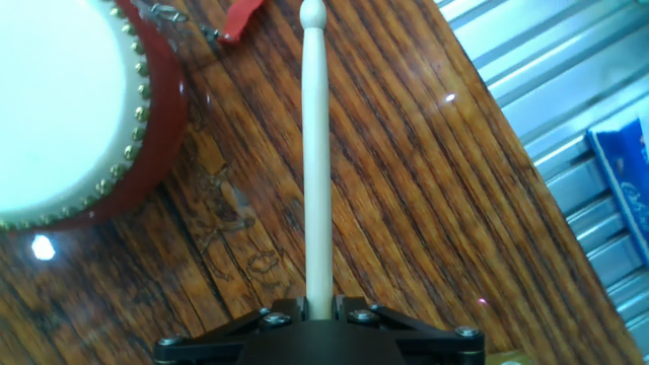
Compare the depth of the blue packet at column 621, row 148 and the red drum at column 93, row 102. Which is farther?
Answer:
I'd go with the blue packet.
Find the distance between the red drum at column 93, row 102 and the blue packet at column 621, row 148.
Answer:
The distance is about 399 mm.
